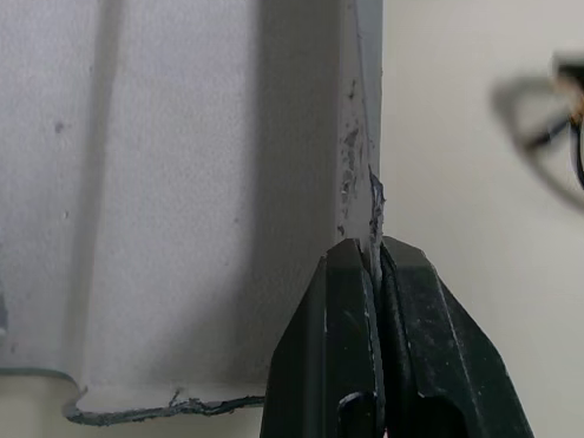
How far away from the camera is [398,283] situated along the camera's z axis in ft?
0.24

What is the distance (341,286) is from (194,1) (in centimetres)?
10.0

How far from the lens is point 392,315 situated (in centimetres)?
6.9

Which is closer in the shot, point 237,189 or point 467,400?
point 467,400

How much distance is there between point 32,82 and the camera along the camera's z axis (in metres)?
0.12

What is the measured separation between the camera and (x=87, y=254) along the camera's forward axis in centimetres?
11.7

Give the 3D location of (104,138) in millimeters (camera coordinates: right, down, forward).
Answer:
(-49, -21, 125)

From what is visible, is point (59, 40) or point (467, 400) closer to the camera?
point (467, 400)

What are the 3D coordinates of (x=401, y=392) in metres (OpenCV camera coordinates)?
(0.015, 0.023, 0.062)

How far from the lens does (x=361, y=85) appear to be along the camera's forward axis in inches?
3.81

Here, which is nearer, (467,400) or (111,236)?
(467,400)

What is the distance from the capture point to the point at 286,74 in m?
0.13

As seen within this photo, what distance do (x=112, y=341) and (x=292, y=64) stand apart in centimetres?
8.5

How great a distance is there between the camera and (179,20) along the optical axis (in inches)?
5.20

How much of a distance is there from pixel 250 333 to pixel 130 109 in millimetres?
68

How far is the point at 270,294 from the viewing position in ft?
0.38

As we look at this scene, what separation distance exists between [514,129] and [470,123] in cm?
1.4

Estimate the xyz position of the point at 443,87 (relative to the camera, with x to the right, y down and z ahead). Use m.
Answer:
(0.045, -0.039, 0.136)

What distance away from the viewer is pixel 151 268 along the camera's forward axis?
11.8 cm

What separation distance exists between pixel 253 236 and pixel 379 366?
6.4 centimetres
